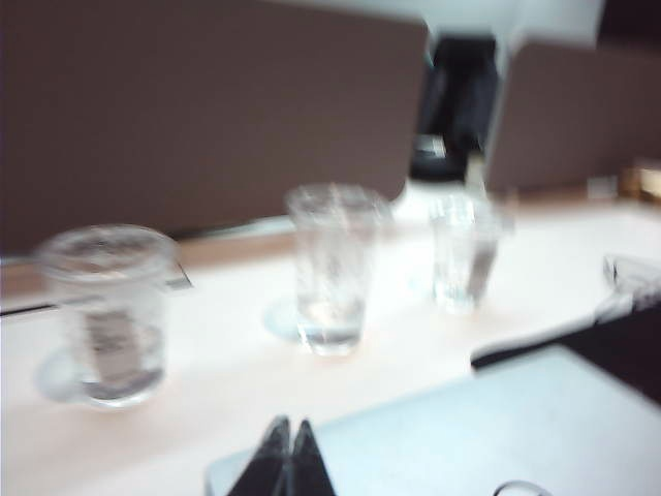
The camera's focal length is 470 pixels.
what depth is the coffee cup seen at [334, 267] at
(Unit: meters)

0.428 meters

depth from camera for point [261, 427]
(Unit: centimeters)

37.1 centimeters

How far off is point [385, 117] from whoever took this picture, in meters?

0.780 meters

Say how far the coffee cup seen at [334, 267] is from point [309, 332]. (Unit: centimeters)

8.9 centimeters

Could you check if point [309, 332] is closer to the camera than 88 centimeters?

yes

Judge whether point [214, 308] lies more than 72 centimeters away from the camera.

no

